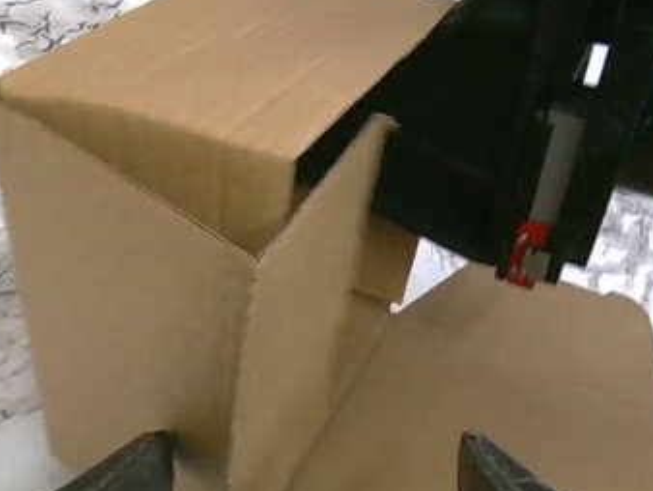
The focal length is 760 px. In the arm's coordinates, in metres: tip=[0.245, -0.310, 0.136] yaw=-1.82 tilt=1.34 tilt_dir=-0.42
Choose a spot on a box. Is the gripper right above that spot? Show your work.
Box: pixel (145, 153)
Going straight down, the gripper lands at: (259, 476)
Offset right in the picture ≈ -0.045 m
Offset up in the picture ≈ 0.040 m
Picture right, in the arm's axes = (cos(yaw), sin(yaw)) = (cos(-1.82), sin(-1.82)) = (-0.247, -0.969)
Picture up, in the arm's axes = (-sin(yaw), cos(yaw)) = (0.969, -0.247)
Move = offset right × picture right + offset up × picture up = -0.045 × (-0.247, -0.969) + 0.040 × (0.969, -0.247) = (0.050, 0.034) m
Goal = tip + move = (0.245, -0.310) + (0.050, 0.034) = (0.295, -0.276) m
Length of the move = √(0.050² + 0.034²) = 0.060 m
Lined up (within 0.02 m)? 0.060 ≥ 0.02, so no
